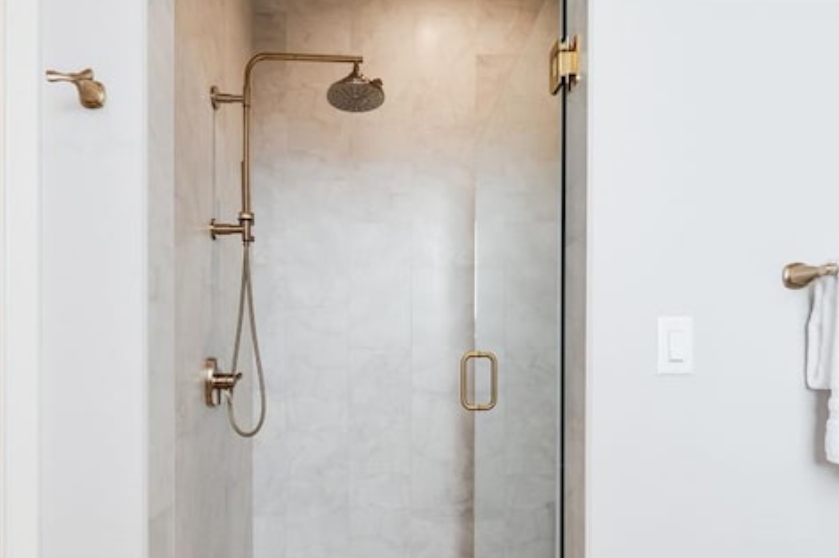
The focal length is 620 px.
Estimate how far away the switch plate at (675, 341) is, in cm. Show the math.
Edges: (675, 316), (675, 374)
Real size ≈ 11.6 cm
Apparent size = 374 - 316 = 58 px
Distance from the camera = focal length × real size / apparent size = 620 × 11.6 / 58 = 124.0 cm
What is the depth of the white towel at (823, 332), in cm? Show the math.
Edges: (824, 276), (813, 390)
Real size ≈ 22.4 cm
Apparent size = √((824 - 813)² + (390 - 276)²) = 115 px
Distance from the camera = focal length × real size / apparent size = 620 × 22.4 / 115 = 120.8 cm
